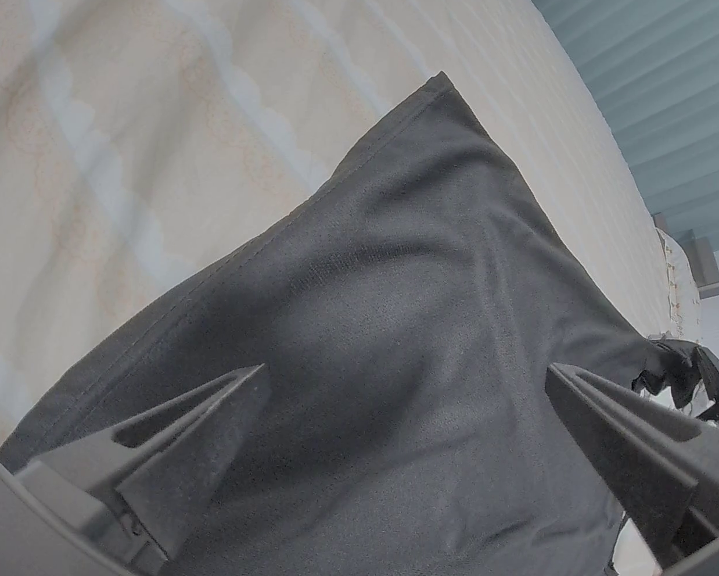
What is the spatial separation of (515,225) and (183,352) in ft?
0.741

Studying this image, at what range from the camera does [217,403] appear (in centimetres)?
7.8

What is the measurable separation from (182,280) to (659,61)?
1.648 m

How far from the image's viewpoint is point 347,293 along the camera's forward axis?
0.140 m

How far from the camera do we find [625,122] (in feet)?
2.978

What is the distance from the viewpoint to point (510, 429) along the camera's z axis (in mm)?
181

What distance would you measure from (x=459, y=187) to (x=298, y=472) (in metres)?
0.182

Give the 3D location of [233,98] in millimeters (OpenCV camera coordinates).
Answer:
(-63, -85, 120)

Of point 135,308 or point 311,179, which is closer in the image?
point 135,308

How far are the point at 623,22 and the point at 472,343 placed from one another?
151.8 cm

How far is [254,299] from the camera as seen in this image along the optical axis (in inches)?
4.64

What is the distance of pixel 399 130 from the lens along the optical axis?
16.8cm

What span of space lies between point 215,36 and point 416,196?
0.140m

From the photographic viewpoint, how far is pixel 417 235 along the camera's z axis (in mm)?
163

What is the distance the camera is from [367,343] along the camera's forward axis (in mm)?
141

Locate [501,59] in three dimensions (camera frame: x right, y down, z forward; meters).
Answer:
(0.181, -0.294, 0.292)

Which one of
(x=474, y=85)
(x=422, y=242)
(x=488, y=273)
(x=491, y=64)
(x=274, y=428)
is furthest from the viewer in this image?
(x=491, y=64)

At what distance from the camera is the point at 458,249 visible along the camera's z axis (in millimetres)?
178

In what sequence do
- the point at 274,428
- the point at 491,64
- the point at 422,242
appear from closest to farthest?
the point at 274,428, the point at 422,242, the point at 491,64

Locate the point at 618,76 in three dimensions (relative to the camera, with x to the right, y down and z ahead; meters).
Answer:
(1.111, -0.870, 0.786)

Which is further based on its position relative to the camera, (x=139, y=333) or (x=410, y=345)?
(x=410, y=345)

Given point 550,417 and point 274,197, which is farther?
point 550,417

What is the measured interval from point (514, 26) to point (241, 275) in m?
0.640
